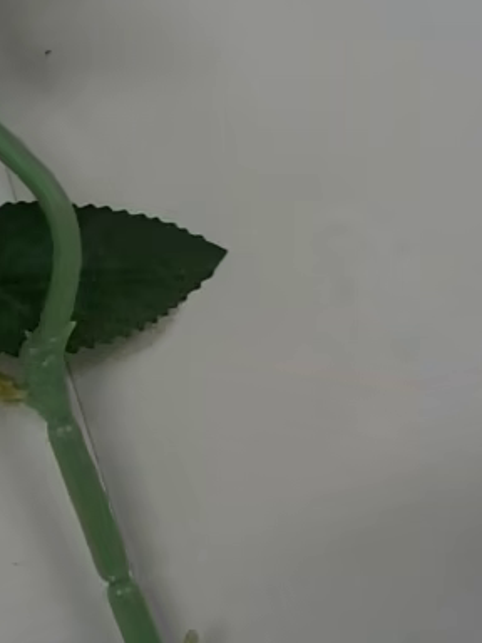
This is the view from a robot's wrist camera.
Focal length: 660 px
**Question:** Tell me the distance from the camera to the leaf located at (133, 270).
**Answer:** Roughly 12.5cm.

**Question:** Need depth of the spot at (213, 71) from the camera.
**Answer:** Roughly 13.7cm.

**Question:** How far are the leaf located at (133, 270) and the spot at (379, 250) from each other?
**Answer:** Best guess: 5.2cm.

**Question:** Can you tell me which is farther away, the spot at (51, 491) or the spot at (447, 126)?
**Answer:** The farther one is the spot at (447, 126).

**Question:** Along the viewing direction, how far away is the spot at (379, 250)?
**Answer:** Roughly 14.1cm.

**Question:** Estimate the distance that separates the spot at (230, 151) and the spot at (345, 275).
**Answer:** The distance is about 3.4cm.

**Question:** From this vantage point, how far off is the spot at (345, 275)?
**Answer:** The depth is 13.8cm.

